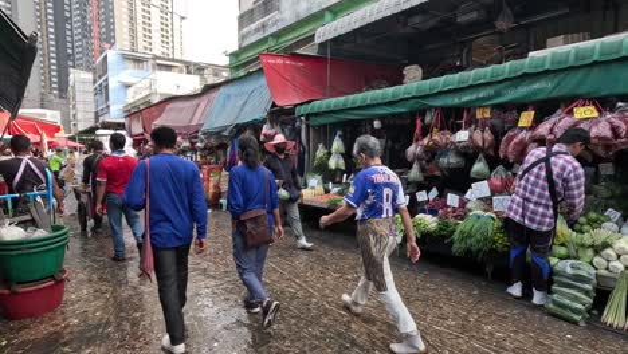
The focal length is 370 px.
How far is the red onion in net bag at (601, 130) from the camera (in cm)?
419.5
